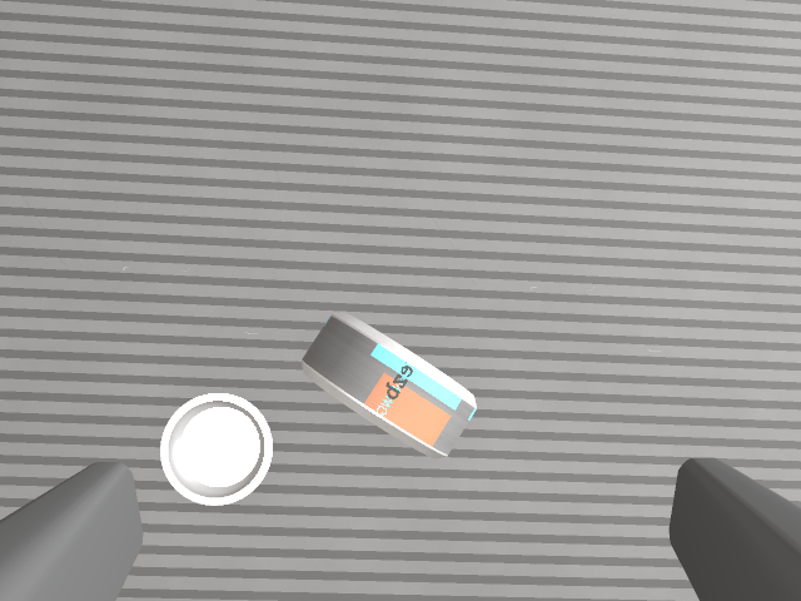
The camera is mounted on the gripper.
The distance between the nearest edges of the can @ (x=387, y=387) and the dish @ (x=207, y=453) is 0.037 metres.
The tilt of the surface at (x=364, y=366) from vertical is 69 degrees.
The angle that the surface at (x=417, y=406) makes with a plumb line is 71 degrees.
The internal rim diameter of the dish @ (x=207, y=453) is 0.051 metres.
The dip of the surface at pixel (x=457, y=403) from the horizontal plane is 44 degrees.
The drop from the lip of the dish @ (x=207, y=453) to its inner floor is 0.008 metres.
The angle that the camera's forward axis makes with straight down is 6 degrees.
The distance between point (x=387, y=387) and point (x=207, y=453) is 0.131 metres.
